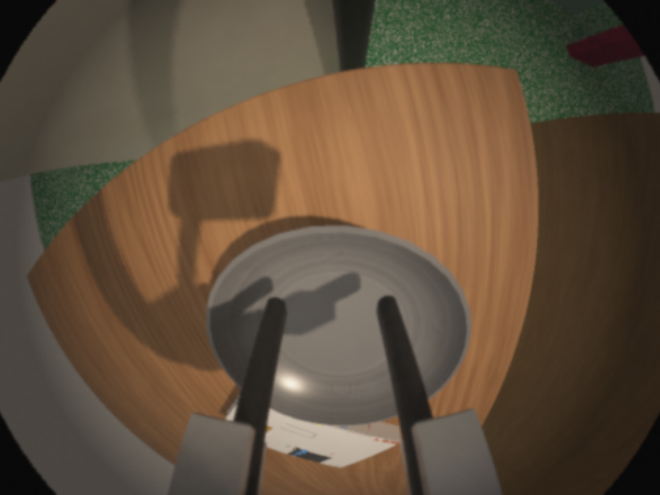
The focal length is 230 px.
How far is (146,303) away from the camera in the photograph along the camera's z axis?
0.169 meters

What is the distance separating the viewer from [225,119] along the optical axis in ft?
0.378

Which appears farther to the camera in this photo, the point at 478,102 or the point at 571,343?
the point at 571,343

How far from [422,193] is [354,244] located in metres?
0.051

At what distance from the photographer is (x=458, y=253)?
131 mm

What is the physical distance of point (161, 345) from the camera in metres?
0.187

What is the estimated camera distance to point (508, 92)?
9.3 centimetres

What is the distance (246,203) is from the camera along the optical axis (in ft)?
0.431

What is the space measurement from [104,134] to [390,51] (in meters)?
1.243

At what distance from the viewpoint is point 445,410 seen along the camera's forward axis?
0.616ft

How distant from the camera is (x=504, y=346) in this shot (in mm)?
154

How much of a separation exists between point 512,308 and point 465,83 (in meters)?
0.170

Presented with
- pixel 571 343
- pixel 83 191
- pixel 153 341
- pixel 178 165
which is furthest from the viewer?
pixel 83 191

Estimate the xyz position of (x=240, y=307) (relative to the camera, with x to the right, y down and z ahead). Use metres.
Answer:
(-0.057, 0.038, 0.135)

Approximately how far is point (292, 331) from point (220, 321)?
0.052 m

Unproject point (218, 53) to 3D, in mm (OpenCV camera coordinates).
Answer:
(-286, -497, 385)

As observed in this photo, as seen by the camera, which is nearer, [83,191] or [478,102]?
[478,102]
